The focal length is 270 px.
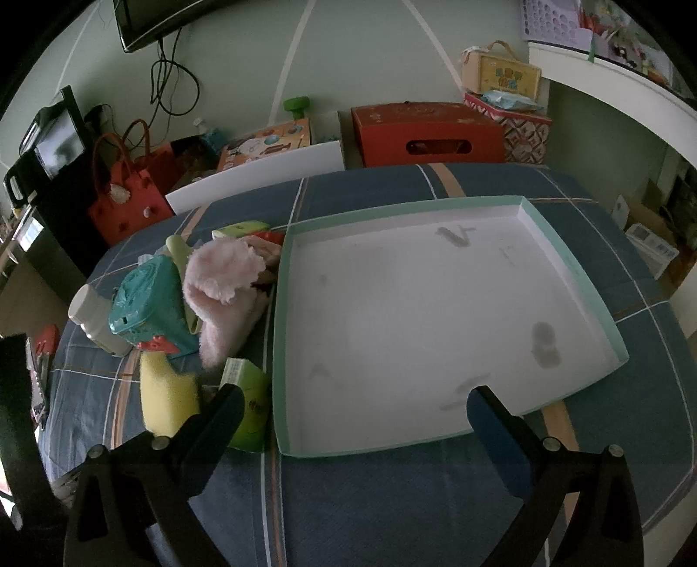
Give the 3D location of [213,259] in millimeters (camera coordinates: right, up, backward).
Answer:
(-115, 40, -198)

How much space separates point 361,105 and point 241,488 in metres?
0.840

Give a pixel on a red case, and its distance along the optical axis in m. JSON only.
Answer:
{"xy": [429, 132], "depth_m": 0.451}

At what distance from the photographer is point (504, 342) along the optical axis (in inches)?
7.74

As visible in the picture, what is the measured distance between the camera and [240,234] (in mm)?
285

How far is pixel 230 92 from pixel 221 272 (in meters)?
0.705

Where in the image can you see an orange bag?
(126, 192)

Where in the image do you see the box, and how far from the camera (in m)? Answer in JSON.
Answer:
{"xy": [147, 300], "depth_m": 0.179}

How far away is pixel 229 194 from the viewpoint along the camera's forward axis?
47.2cm

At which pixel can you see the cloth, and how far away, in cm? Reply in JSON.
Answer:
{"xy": [222, 284], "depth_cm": 18.6}

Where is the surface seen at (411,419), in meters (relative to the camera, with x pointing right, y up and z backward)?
(0.042, -0.080, -0.176)

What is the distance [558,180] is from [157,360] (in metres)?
0.615

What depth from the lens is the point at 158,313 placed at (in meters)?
0.189

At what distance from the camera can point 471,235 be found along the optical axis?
27.2 cm

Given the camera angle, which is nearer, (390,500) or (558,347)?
(390,500)

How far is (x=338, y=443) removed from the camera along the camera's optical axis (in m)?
0.173

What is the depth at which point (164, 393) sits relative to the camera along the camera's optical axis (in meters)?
0.147

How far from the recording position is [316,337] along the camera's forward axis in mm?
226

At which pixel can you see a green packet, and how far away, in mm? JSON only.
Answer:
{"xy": [250, 401], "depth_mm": 169}

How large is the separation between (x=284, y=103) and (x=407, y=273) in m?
0.633

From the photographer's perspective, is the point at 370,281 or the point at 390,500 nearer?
the point at 390,500

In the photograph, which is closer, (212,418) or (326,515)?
(212,418)
